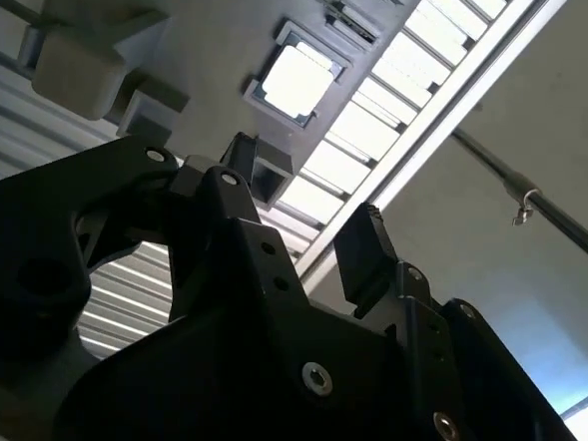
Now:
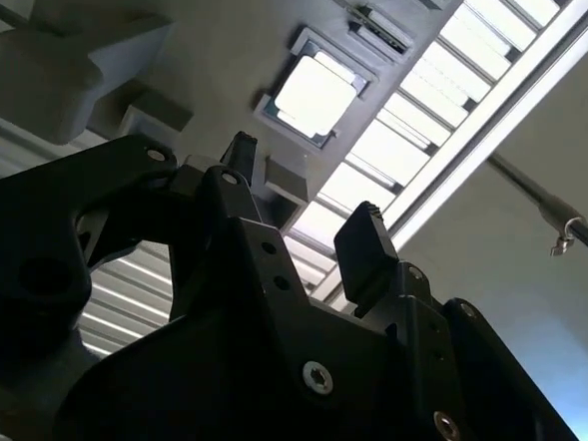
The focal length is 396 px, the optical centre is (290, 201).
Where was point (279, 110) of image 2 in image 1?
[265, 93]
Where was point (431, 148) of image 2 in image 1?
[401, 126]
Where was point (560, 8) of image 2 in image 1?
[507, 3]
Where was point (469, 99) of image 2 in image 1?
[432, 82]
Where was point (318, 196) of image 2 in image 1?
[302, 171]
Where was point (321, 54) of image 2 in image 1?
[302, 44]
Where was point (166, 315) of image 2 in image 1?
[165, 285]
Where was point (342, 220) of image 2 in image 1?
[324, 194]
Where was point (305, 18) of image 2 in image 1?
[288, 12]
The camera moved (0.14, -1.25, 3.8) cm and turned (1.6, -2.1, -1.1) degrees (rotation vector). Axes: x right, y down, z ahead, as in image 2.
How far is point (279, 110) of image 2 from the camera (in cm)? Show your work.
In image 1: (265, 93)
Lens distortion: small
With the camera's turn undone = (265, 93) rotated by (-1.6, 2.1, 1.1) degrees = (282, 105)
Disparity in y = 105 - 110 = -5 px, too small to triangulate
Depth ~ 25.9 cm
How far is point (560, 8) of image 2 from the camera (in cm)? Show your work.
In image 1: (507, 3)
Lens distortion: small
With the camera's turn undone = (507, 3) rotated by (-1.6, 2.1, 1.1) degrees = (527, 17)
Disparity in x = 527 - 560 = -33 px
Pixels from centre = 527 - 290 = 237 px
Depth = (focal length * move right - pixels from centre * move ahead) / disparity = (396 * 0.14 - 237 * 3.8) / (-33) = (55.44 - 900.6) / (-33) = -845.16 / (-33) = 25.6 cm
